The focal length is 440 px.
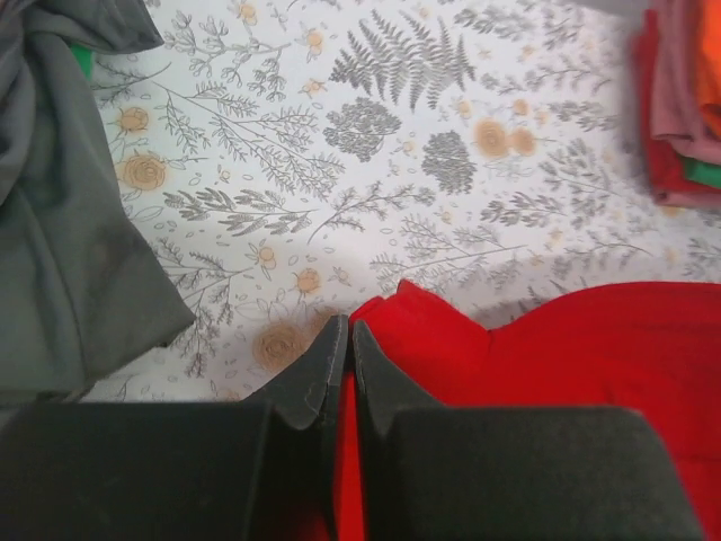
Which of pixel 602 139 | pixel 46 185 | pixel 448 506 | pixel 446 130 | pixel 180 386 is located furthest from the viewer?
pixel 602 139

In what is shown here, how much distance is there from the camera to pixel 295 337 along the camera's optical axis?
0.340 metres

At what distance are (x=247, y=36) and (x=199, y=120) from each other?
85 millimetres

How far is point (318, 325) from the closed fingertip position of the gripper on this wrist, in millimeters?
201

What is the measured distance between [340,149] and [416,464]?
36.4cm

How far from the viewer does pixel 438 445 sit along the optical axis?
31 millimetres

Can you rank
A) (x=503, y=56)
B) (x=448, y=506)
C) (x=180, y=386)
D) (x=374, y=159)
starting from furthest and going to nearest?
(x=503, y=56) → (x=374, y=159) → (x=180, y=386) → (x=448, y=506)

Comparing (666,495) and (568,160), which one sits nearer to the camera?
(666,495)

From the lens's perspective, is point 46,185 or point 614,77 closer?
point 46,185

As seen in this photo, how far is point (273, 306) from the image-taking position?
0.337 meters

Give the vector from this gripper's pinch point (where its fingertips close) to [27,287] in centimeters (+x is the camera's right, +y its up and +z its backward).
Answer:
(-16.1, 1.1, -7.0)

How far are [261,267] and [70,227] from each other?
0.444 feet

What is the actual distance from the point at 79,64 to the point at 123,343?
16.1 centimetres

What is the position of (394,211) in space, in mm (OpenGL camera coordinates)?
(38, 55, -386)

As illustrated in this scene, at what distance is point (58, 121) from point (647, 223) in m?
0.569

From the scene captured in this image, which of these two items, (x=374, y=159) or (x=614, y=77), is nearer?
(x=374, y=159)

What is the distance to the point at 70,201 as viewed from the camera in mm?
229

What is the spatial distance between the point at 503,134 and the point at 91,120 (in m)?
0.361

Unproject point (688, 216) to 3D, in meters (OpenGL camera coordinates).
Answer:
(0.415, 0.071, -0.537)

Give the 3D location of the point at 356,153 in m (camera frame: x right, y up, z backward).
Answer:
(0.004, 0.104, -0.379)

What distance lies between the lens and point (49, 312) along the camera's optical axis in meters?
0.223

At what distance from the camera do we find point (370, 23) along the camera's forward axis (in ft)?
1.316

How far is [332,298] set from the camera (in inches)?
13.97

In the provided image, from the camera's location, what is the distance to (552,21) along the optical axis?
0.490m

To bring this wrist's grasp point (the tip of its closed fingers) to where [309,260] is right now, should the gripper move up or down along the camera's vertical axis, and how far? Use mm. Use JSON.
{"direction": "up", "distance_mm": 29}

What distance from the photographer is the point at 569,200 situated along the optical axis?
0.465 metres

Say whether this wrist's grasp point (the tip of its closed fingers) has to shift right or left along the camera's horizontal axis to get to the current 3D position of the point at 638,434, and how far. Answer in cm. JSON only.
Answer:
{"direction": "right", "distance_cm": 2.2}
